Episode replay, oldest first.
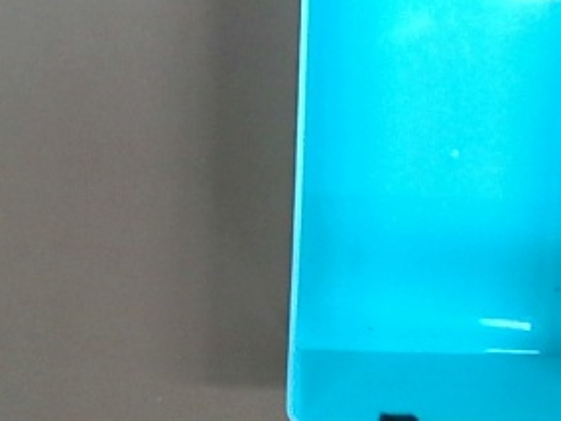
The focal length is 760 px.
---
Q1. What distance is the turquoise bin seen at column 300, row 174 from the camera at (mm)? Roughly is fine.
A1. I'd estimate 461mm.

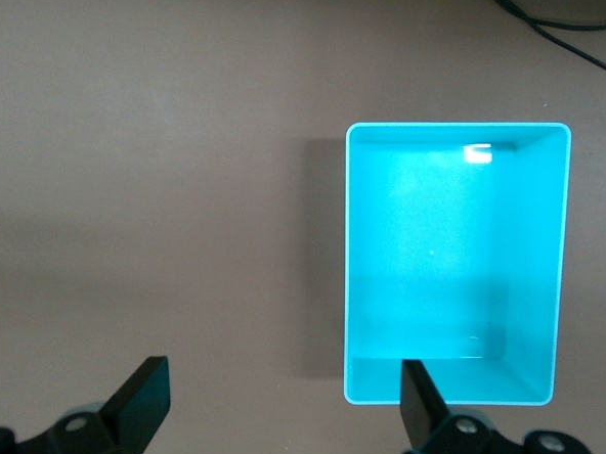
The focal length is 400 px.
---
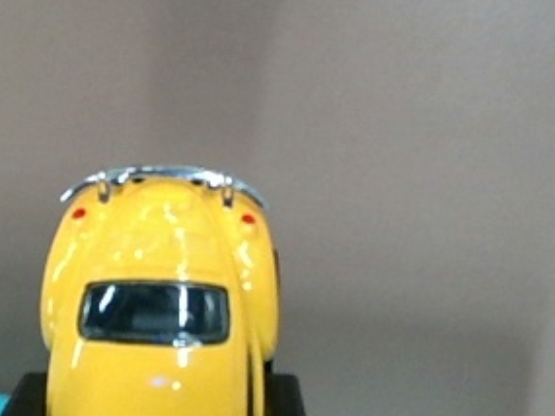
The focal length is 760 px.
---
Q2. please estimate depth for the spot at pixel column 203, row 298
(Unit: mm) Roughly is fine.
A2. 135mm, roughly.

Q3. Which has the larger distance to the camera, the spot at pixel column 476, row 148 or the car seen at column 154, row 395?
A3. The more distant is the spot at pixel column 476, row 148.

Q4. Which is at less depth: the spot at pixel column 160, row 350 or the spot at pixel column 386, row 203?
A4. The nearer one is the spot at pixel column 160, row 350.

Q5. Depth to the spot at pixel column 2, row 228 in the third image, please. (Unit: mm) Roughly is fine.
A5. About 335mm from the camera.

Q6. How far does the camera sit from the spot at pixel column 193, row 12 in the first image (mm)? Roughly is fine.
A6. 525mm from the camera.

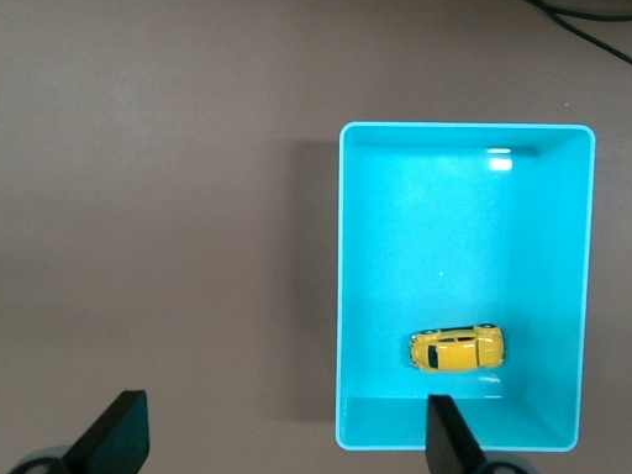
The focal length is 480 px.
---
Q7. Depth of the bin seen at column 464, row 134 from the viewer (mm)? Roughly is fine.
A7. Somewhere near 477mm.

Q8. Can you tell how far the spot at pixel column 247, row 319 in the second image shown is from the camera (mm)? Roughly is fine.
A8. Approximately 559mm.

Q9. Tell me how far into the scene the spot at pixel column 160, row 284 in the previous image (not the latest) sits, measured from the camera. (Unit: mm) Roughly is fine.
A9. 135mm.

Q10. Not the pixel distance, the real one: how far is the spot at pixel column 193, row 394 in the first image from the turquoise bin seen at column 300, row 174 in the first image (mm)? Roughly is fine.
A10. Somewhere around 221mm.

